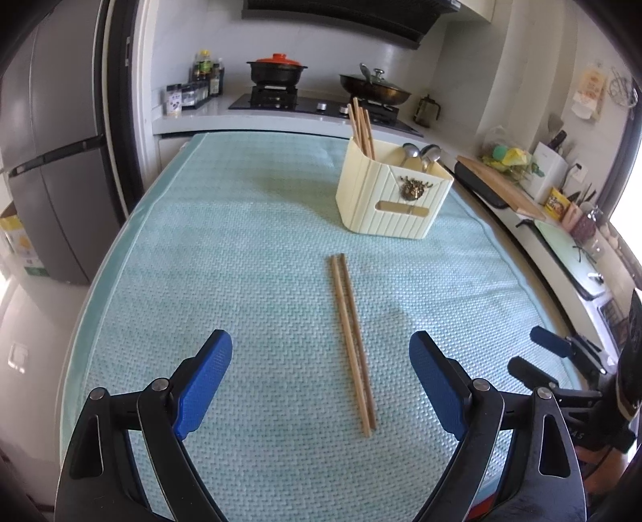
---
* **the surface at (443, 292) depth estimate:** 34.0 cm
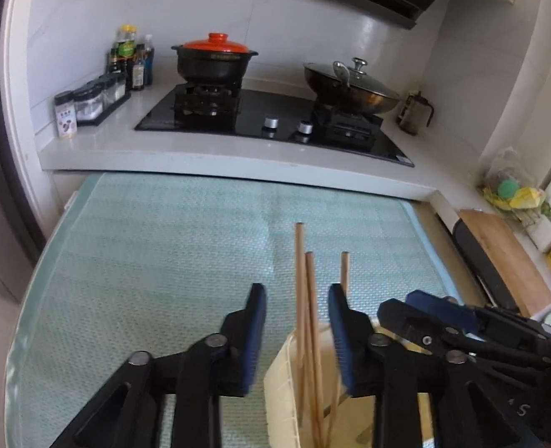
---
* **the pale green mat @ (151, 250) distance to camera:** 37.0 cm
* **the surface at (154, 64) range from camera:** 78.0 cm
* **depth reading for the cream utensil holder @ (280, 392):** 18.3 cm
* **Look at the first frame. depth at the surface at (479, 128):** 80.1 cm
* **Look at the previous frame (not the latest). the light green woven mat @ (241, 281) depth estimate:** 29.2 cm
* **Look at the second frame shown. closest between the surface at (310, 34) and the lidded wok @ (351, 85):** the lidded wok @ (351, 85)
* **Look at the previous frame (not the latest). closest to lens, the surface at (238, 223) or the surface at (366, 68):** the surface at (238, 223)
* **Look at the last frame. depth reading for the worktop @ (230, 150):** 51.6 cm
